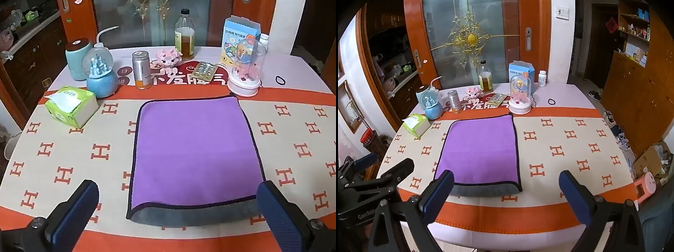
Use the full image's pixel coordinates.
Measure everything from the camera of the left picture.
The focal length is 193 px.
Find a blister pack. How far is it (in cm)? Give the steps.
Pixel: (204, 70)
Opposite edges: (194, 69), (214, 74)
Span in pixels = √((214 − 194)² + (74 − 69)²) = 21 px
True span ≈ 7.3 cm
Distance from the camera = focal length × true span ÷ span in pixels = 193 × 7.3 ÷ 21 = 67.1 cm
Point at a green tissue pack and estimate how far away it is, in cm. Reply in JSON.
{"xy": [71, 105], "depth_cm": 45.3}
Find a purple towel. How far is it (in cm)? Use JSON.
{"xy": [195, 150], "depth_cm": 43.8}
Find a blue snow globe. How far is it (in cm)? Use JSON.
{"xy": [101, 75], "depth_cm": 52.1}
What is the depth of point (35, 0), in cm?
132.4
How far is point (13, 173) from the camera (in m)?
0.379
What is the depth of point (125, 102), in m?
0.552
